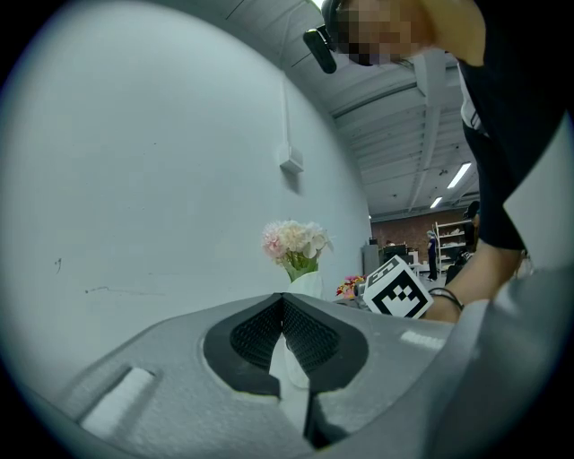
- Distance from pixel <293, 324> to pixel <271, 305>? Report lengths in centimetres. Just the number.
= 2.1
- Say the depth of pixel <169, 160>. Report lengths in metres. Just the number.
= 0.202
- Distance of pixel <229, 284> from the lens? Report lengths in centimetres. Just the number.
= 26.4
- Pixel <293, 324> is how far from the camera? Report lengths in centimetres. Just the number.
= 8.3
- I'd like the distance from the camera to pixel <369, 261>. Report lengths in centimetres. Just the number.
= 101.2
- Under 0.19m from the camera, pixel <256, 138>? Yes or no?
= No
